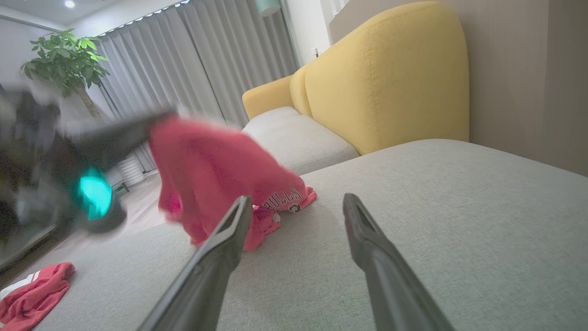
Under 38 cm from the camera, the spot at pixel (374,19)?

No.

Tell me the distance from the camera to the garment at (216,170). Reply in plain English.

About 24.4 cm from the camera.

How far into the scene is the yellow backrest at (381,78), counting from the camera? Reply in plain English.

Around 59.5 cm.

